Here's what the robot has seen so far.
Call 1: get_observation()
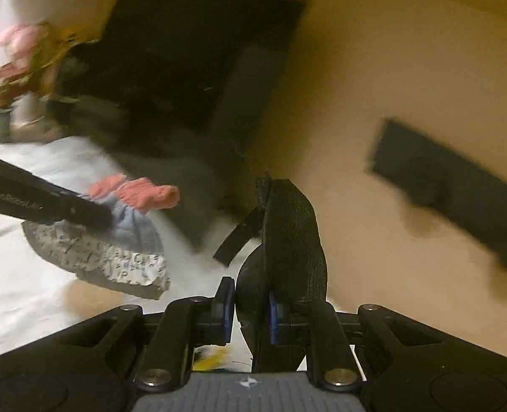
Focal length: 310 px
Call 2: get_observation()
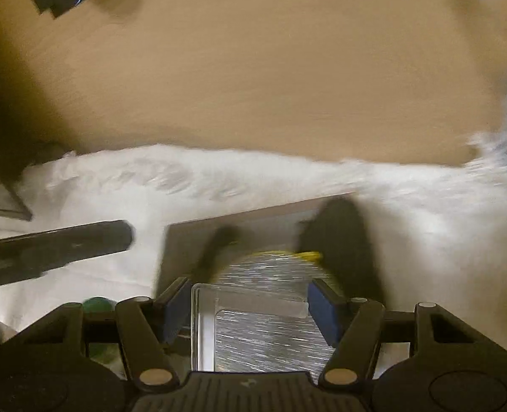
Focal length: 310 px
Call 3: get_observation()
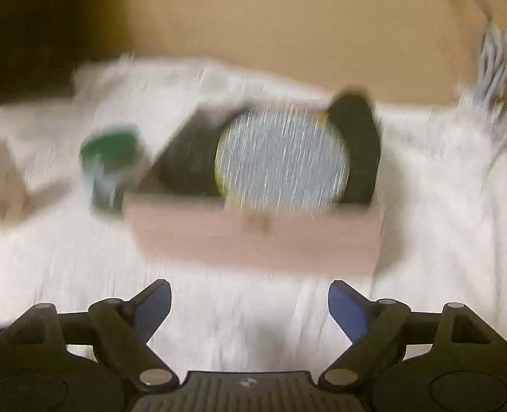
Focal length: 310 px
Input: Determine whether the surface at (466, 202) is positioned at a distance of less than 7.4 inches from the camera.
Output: No.
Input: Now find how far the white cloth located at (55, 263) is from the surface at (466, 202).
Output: 16.9 inches.
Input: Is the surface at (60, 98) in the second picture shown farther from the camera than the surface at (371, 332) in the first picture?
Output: Yes.
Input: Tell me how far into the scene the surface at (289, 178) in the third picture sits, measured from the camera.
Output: 9.9 inches.
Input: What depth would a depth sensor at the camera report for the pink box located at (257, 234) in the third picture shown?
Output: 8.7 inches.
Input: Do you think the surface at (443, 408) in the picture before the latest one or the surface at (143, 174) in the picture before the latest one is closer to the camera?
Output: The surface at (443, 408) in the picture before the latest one.
